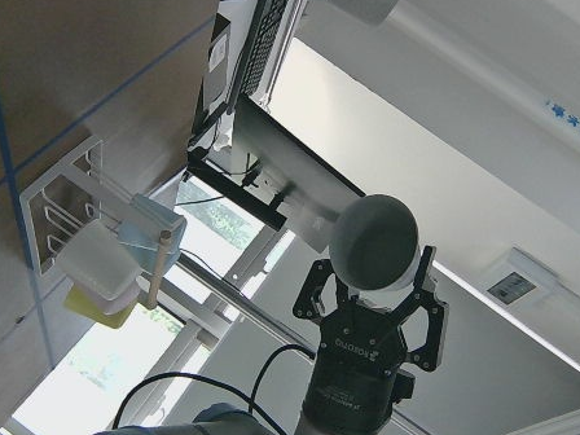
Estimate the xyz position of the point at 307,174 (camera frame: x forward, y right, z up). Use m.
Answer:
(1.228, 0.036, 0.089)

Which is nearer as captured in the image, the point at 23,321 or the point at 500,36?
the point at 23,321

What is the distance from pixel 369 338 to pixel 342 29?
221.5 centimetres

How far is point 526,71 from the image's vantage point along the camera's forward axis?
2.828 metres

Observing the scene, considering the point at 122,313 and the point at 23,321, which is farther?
the point at 23,321

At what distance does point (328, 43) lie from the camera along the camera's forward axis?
2546 millimetres

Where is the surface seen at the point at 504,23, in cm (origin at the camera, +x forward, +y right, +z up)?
(272.1, 98.5, 89.0)

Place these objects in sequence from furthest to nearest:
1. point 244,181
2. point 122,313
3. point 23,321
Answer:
point 244,181, point 23,321, point 122,313

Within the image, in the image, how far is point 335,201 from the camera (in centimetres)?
123.8

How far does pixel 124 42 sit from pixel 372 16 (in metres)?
1.756

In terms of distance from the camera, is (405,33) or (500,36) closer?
(405,33)

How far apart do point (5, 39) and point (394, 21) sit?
89.53 inches

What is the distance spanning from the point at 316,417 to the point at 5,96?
43.4cm

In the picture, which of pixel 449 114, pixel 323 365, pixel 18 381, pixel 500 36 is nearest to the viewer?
pixel 323 365

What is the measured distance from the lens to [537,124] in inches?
101.38

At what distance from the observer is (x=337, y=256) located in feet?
1.859

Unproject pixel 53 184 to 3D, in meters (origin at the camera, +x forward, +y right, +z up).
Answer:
(0.796, -0.309, 0.043)

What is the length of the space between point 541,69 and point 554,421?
2.056 meters

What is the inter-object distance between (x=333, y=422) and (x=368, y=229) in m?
0.184

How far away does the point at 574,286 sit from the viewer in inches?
105.66

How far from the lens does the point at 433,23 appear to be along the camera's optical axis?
2556 millimetres

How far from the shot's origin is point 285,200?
142.7cm

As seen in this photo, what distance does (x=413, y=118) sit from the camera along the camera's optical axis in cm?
248.8
